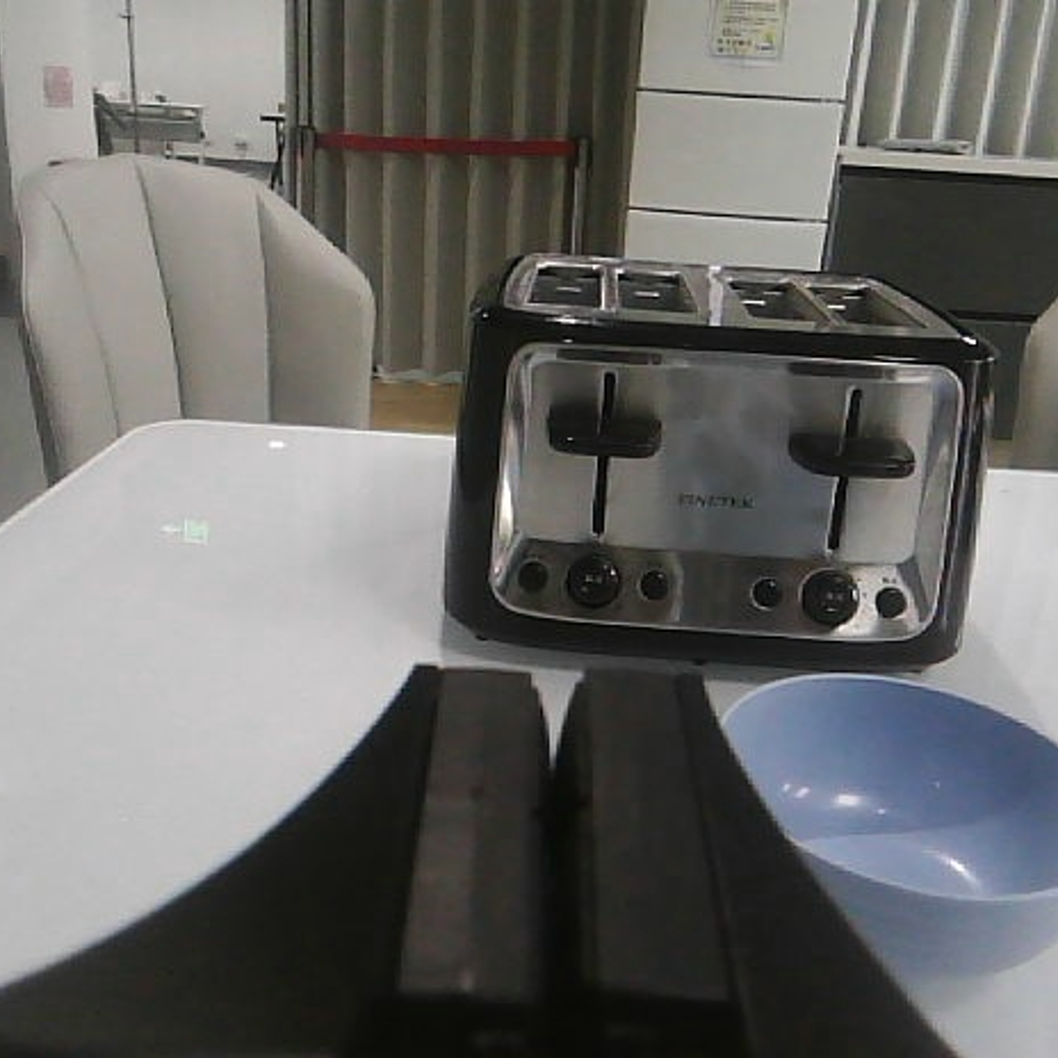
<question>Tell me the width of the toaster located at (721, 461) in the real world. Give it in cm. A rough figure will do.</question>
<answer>It measures about 25 cm.</answer>
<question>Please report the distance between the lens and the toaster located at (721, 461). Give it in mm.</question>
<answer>Maybe 533 mm.</answer>
